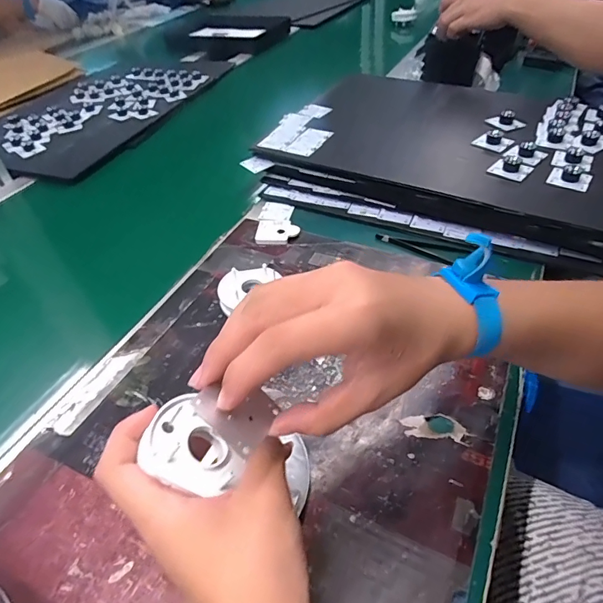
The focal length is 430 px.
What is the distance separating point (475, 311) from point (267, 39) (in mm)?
1308

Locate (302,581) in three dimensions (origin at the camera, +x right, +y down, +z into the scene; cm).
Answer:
(0.1, 13.5, 20.9)

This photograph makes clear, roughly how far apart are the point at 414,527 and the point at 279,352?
20.8 cm

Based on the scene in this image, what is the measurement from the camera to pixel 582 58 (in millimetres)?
709

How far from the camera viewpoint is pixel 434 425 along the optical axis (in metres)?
0.375

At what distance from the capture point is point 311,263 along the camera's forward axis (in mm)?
540

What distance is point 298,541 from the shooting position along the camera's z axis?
22.0 cm

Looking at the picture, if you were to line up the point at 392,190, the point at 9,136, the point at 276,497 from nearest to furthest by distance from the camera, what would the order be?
the point at 276,497 → the point at 392,190 → the point at 9,136

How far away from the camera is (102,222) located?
0.835m

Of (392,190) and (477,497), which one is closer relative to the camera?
(477,497)

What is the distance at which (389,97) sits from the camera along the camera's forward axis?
0.749 metres

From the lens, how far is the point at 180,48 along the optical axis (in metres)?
1.319

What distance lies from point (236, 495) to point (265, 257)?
35.9 cm

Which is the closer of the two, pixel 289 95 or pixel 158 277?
pixel 158 277

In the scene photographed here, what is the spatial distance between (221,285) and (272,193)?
9.22 inches

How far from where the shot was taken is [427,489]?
33.9cm

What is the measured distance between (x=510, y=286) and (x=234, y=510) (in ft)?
0.775

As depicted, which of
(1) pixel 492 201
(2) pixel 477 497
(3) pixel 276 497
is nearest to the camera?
(3) pixel 276 497

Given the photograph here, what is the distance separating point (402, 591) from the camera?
29.3cm

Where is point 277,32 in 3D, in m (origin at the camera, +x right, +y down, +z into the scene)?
(-0.072, -0.815, 1.314)

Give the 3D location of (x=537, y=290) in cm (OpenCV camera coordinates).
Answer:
(17.2, -0.8, 31.6)

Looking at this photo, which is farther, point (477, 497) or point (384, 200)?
point (384, 200)

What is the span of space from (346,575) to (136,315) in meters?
0.750
